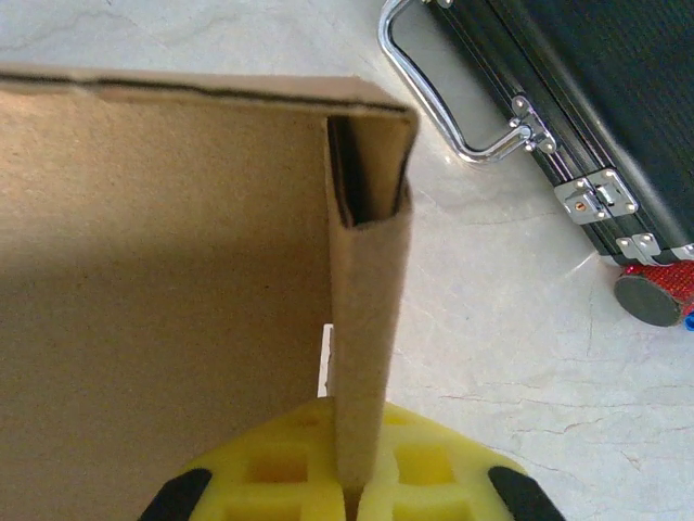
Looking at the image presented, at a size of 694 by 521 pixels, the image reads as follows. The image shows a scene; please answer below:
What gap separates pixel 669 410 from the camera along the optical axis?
0.266 metres

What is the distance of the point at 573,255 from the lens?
0.259 m

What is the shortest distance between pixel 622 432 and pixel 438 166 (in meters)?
0.196

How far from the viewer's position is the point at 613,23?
0.196 m

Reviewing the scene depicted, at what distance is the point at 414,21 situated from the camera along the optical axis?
0.243 m

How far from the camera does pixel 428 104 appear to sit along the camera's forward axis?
0.776ft

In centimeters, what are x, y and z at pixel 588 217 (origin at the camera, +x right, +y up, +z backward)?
(13.8, 2.5, -23.8)

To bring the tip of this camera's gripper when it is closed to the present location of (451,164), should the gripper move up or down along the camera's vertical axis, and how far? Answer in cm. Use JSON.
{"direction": "up", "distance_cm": 9.1}

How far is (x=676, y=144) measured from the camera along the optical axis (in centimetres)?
20.0

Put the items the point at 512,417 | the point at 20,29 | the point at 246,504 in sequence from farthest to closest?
the point at 512,417 → the point at 20,29 → the point at 246,504

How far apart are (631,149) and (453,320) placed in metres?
0.120

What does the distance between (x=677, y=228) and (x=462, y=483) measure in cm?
21.0

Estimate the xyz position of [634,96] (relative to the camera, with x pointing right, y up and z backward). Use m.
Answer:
(0.137, 0.077, -0.197)

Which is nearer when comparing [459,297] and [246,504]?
[246,504]

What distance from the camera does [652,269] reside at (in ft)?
0.771

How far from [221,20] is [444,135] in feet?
0.437

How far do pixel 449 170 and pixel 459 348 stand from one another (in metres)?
0.100

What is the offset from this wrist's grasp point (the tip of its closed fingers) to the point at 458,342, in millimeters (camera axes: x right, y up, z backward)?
(63, -9, -142)

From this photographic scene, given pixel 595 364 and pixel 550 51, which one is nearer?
pixel 550 51

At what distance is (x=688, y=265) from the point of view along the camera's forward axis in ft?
0.752

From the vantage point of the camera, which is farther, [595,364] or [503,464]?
[595,364]

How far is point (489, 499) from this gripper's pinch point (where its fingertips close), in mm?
41

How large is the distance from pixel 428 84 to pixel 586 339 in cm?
17.7

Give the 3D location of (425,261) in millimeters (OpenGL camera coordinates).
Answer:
(46, 1, -235)

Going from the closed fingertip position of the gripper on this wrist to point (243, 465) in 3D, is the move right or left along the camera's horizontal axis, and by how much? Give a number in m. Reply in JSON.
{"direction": "left", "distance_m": 0.017}

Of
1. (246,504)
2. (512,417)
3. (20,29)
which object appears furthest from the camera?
(512,417)

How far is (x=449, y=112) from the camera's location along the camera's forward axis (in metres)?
0.236
